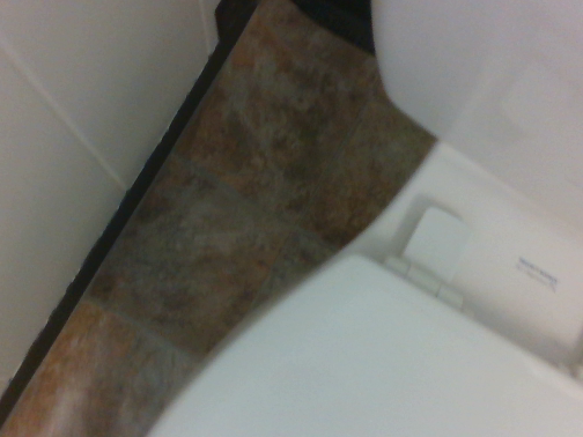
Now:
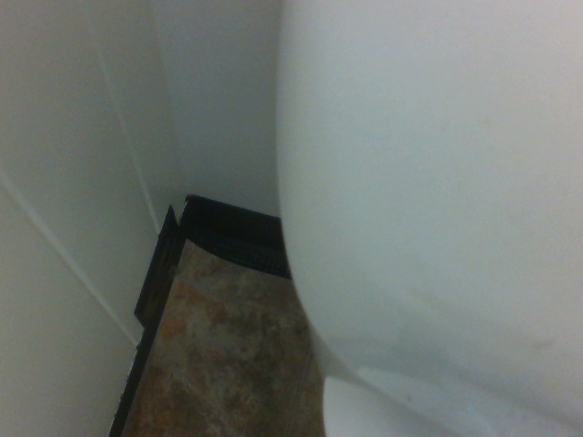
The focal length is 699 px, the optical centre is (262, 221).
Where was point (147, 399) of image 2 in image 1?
[206, 119]
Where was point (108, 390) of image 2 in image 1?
[178, 78]
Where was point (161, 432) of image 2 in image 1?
[212, 150]
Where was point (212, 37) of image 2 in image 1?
out of view
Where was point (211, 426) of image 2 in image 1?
[256, 156]
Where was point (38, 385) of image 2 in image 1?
[129, 14]
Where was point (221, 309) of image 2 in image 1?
[289, 60]
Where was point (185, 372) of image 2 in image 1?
[244, 106]
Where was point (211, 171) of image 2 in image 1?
out of view
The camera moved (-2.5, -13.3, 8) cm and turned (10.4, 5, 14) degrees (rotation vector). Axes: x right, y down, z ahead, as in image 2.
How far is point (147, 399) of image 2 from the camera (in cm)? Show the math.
Same point in image 1: (206, 119)
Lens distortion: small
Without the rotation = (206, 119) rotated by (-10.4, -5, -14) degrees = (137, 269)
Parallax in y = 269 - 399 = -130 px
Pixels from centre = 269 - 221 = 48 px
Depth = (focal length * move down - pixels from centre * move ahead) / parallax = (699 * (-13.3) - 48 * 8) / (-130) = (-9296.7 - 384) / (-130) = -9680.7 / (-130) = 74.5 cm
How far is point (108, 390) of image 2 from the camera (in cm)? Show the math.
Same point in image 1: (178, 78)
Lens distortion: small
Without the rotation = (178, 78) rotated by (-10.4, -5, -14) degrees = (101, 236)
Parallax in y = 236 - 390 = -154 px
Pixels from centre = 236 - 221 = 15 px
Depth = (focal length * move down - pixels from centre * move ahead) / parallax = (699 * (-13.3) - 15 * 8) / (-154) = (-9296.7 - 120) / (-154) = -9416.7 / (-154) = 61.1 cm
